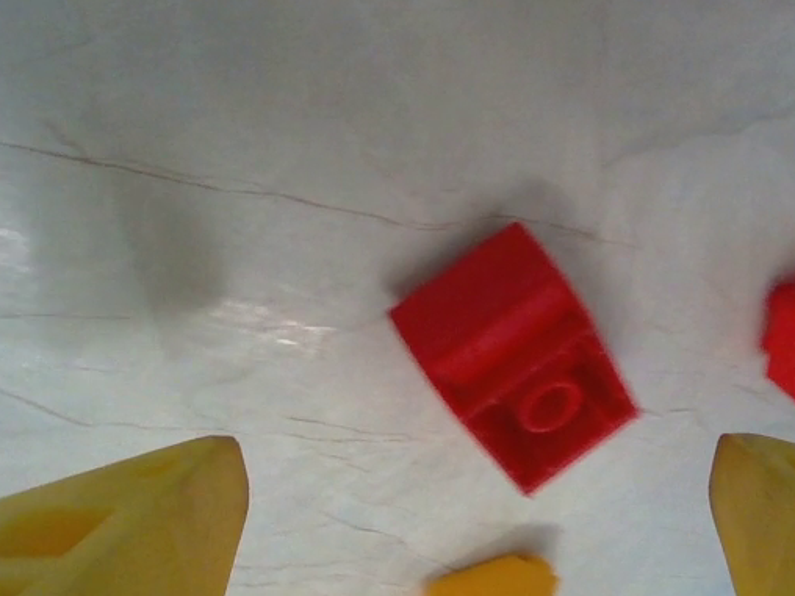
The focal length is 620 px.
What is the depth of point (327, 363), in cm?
12.5
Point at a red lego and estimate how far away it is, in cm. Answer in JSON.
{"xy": [500, 333], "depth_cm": 11.3}
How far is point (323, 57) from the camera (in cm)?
9.7
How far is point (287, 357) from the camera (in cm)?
12.0
